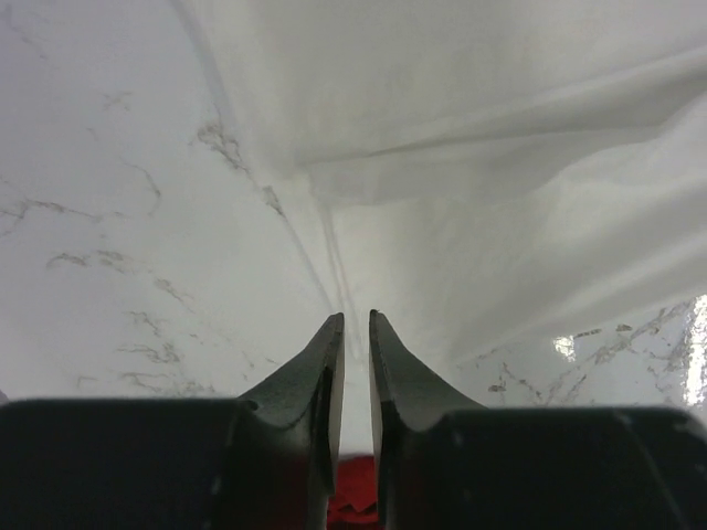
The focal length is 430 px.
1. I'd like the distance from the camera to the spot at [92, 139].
The image puts the spot at [92, 139] at a depth of 18.4 centimetres.
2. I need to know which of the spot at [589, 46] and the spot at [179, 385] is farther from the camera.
Measured from the camera, the farther of the spot at [589, 46] and the spot at [179, 385] is the spot at [179, 385].
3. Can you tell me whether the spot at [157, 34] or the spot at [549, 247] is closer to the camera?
Checking the spot at [157, 34] against the spot at [549, 247], the one with less depth is the spot at [157, 34].
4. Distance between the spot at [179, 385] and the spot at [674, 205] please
The straight-line distance between the spot at [179, 385] and the spot at [674, 205] is 28.4 centimetres.
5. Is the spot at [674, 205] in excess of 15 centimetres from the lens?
yes
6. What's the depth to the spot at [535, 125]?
From the viewpoint of this photo, the spot at [535, 125] is 18.4 centimetres away.
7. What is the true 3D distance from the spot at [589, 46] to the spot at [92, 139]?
The actual distance between the spot at [589, 46] and the spot at [92, 139] is close to 20.8 centimetres.
